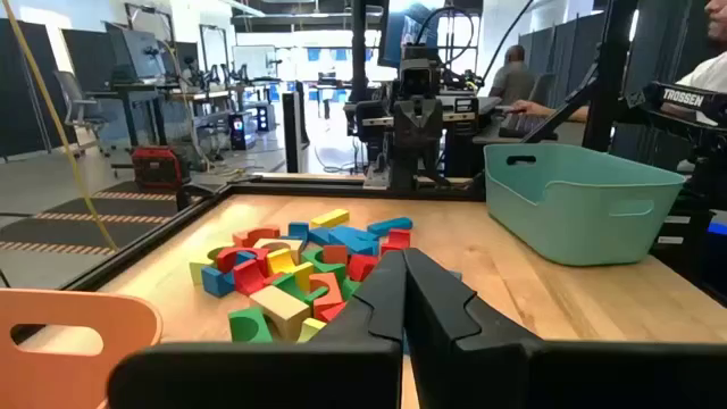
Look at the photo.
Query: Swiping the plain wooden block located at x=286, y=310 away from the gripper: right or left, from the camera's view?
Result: left
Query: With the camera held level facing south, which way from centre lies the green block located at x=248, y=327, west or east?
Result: east
